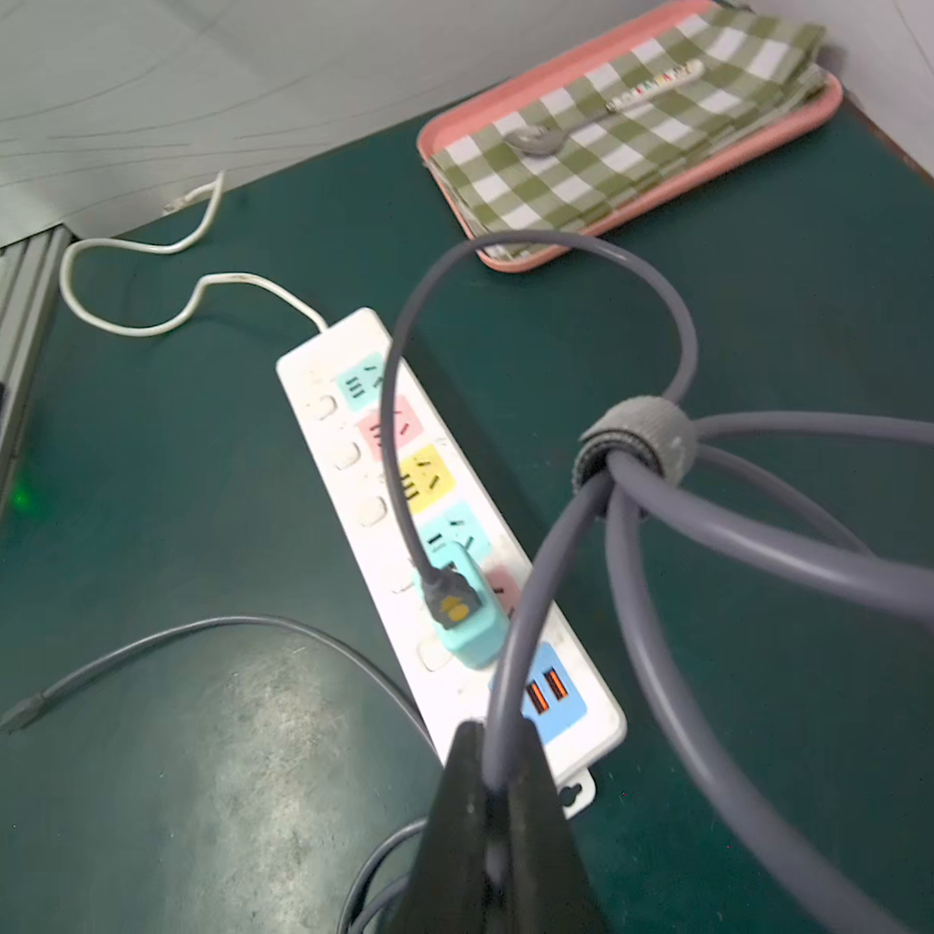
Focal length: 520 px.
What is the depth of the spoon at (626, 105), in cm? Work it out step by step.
Real size ≈ 17.4 cm
Opposite edges: (515, 149), (697, 77)
Apparent size = √((697 − 515)² + (149 − 77)²) = 196 px
Depth = focal length × real size / apparent size = 520 × 17.4 / 196 = 46.2 cm
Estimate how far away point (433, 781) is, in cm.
25.6
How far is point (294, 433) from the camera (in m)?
0.381
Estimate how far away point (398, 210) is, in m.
0.488
